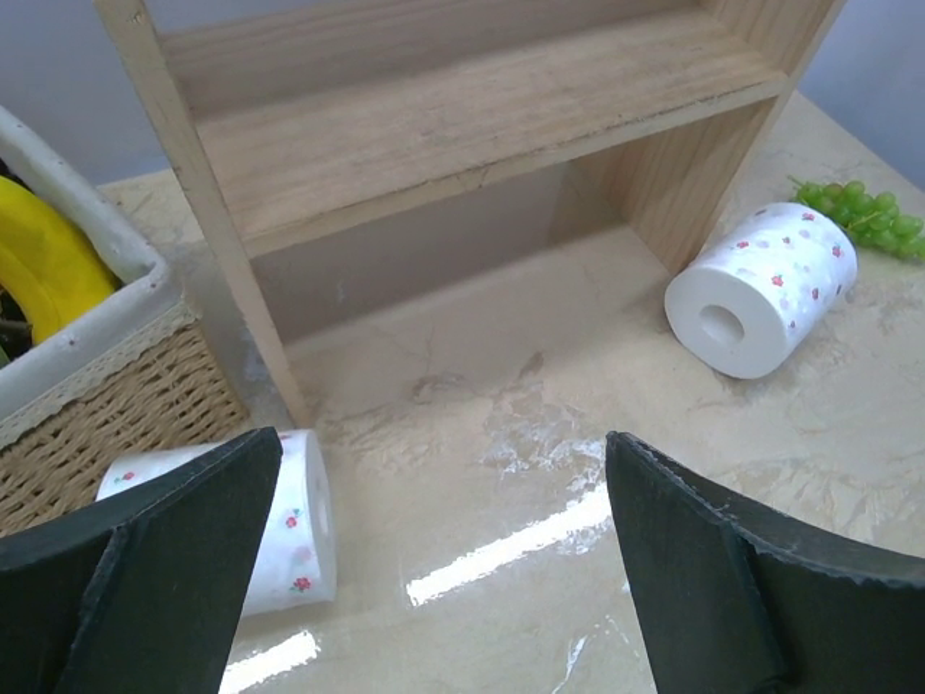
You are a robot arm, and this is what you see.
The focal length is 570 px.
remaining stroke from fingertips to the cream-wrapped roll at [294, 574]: 1.4 inches
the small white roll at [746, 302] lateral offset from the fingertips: Right by 8.8 inches
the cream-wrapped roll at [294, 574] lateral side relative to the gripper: Left
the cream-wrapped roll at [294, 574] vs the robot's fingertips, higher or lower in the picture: Lower
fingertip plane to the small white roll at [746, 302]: 9.3 inches
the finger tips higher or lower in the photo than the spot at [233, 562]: Higher
